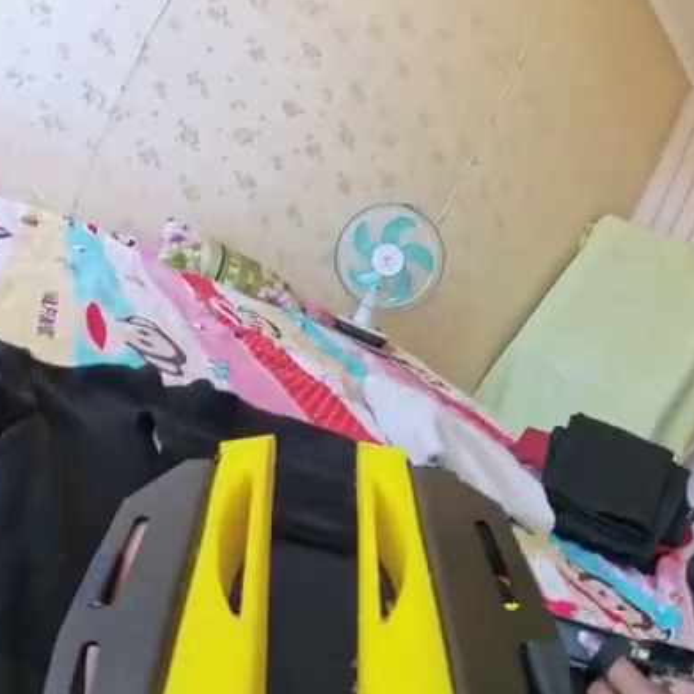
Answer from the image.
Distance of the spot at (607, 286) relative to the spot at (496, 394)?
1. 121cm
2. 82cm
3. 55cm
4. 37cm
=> 2
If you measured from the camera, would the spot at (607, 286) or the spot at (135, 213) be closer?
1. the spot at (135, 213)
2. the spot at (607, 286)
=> 1
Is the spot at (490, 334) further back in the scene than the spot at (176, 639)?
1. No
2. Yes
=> 2
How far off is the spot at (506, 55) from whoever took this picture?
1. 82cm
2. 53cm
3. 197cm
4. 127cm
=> 3
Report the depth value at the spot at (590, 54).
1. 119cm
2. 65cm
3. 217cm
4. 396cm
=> 3
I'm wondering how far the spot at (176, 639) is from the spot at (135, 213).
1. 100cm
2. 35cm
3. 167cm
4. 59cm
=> 3
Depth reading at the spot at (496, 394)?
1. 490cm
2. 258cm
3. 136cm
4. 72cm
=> 2
